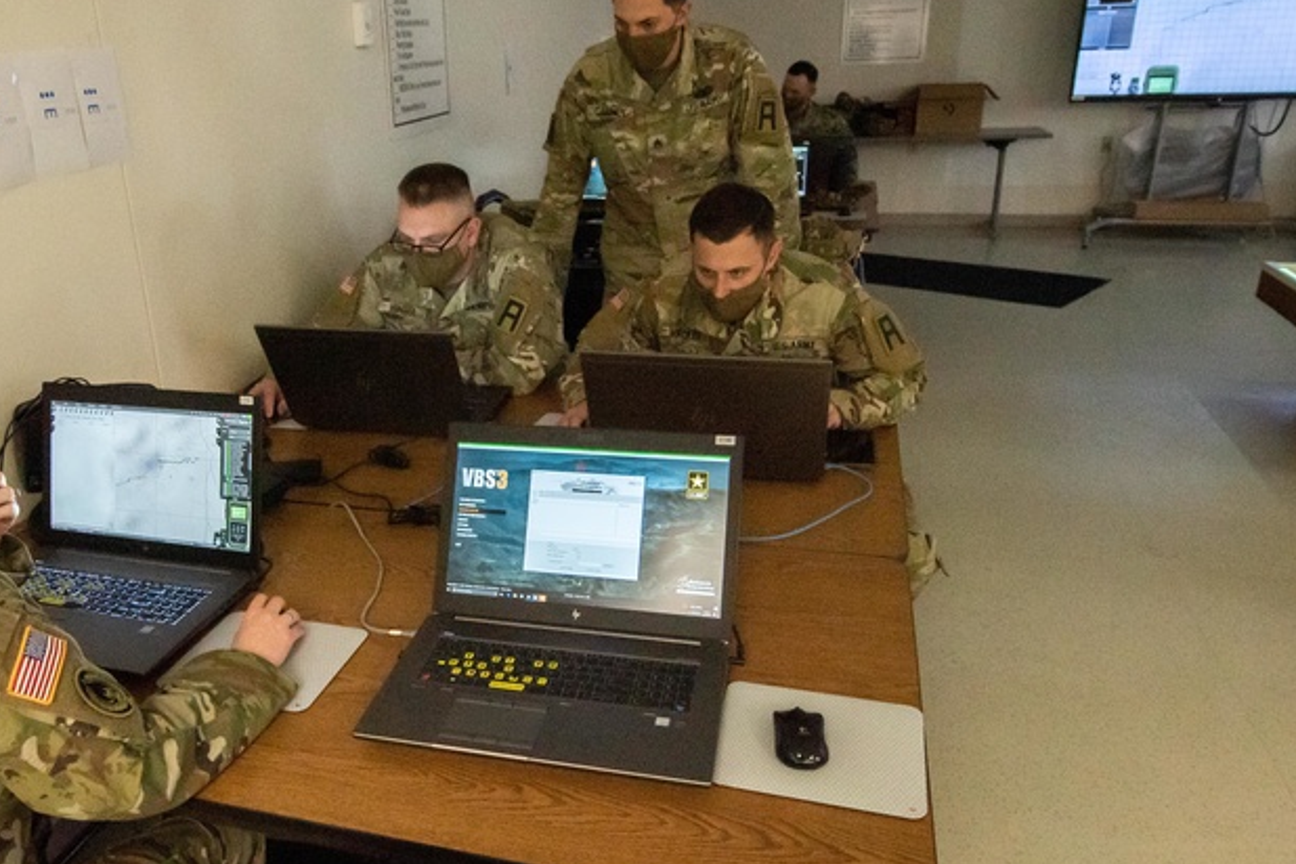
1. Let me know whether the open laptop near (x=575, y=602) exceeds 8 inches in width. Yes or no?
Yes.
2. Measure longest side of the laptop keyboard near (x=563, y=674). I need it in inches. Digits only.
13.1
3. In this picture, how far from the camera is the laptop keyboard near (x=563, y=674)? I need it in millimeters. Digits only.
1675
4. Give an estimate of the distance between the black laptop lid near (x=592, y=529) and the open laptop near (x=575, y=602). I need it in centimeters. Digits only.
10.1
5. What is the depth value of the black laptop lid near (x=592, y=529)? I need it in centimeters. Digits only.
174.3
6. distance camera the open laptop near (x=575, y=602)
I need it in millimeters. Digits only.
1747
